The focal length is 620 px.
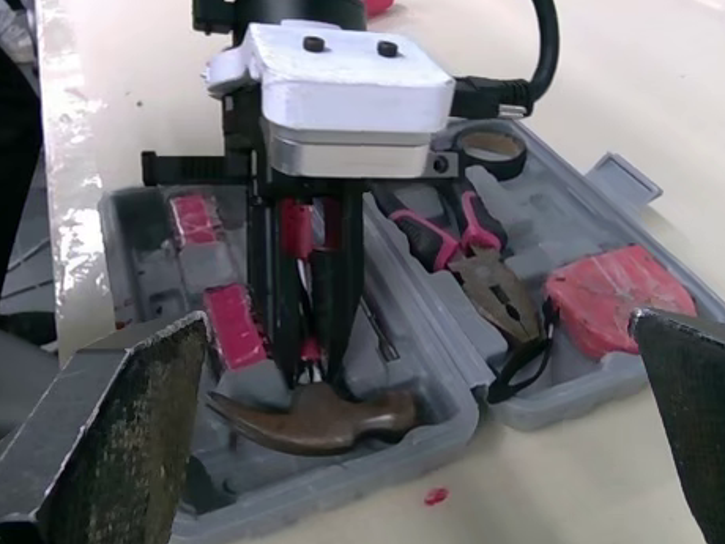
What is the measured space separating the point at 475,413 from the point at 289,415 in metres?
0.07

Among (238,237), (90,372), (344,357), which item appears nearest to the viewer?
(90,372)

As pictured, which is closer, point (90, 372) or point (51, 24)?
point (90, 372)

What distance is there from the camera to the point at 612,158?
0.32m

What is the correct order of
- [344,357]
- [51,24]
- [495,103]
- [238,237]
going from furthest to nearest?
[51,24], [238,237], [344,357], [495,103]

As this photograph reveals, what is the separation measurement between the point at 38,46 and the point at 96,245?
29.3 centimetres

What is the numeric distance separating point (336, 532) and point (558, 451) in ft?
0.29

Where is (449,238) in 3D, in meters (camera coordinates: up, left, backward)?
(0.016, -0.041, -0.292)

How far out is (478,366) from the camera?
0.24m

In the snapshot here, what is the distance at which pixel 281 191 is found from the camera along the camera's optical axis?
0.20m

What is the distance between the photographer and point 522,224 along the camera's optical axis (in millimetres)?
310

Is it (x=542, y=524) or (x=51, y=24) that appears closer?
(x=542, y=524)

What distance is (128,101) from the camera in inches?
17.26

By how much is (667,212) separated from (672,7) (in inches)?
13.15

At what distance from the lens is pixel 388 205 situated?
0.32 m

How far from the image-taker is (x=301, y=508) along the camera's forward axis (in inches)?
8.11

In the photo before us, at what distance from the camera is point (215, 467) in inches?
8.64

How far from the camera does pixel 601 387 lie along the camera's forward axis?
0.24m

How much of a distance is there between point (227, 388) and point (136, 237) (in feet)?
0.38

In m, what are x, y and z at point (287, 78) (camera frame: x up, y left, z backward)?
(0.044, 0.017, -0.142)

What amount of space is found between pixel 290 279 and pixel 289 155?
0.07 meters

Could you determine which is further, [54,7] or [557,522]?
[54,7]

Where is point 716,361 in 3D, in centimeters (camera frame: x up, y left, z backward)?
(-1.1, -4.5, -7.7)
